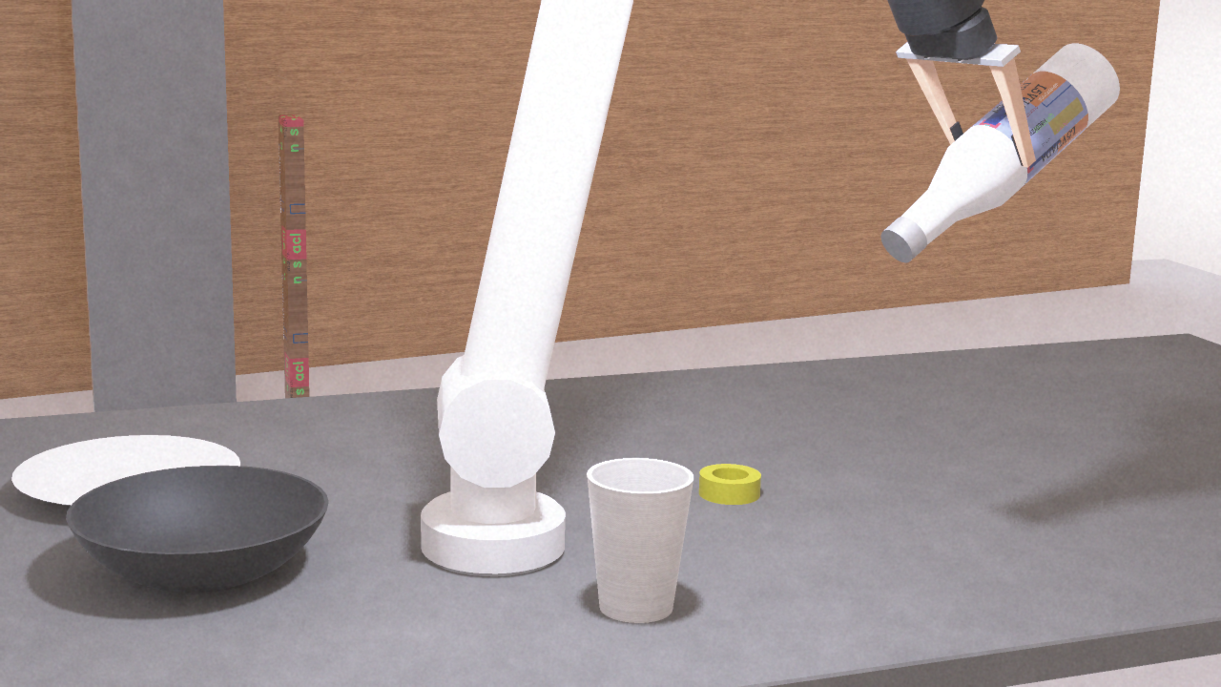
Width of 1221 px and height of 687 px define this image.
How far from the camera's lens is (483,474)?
120.9cm

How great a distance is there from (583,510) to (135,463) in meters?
0.41

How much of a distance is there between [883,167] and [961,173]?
4.82 m

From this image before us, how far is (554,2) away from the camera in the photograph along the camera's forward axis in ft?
3.78

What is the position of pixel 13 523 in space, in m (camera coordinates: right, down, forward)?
(-0.480, 0.145, 1.304)

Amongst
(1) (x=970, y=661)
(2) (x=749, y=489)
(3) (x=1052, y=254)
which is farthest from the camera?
(3) (x=1052, y=254)

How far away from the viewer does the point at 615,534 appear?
1.13m

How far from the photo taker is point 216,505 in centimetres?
128.9

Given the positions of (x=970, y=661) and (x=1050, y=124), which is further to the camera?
(x=1050, y=124)

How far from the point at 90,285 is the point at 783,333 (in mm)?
2425

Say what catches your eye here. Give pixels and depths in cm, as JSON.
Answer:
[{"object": "bottle", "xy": [992, 152], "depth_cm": 120.9}, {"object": "cup", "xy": [638, 534], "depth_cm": 112.5}]

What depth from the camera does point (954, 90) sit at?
6012 mm

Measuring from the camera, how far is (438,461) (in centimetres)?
148.2

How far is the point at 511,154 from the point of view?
118.8cm

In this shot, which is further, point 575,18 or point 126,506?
point 126,506

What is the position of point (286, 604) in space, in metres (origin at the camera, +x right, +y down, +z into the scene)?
(-0.233, 0.188, 1.165)

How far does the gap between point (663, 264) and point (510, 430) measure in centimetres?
442.3

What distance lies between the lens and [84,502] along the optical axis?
1220 mm
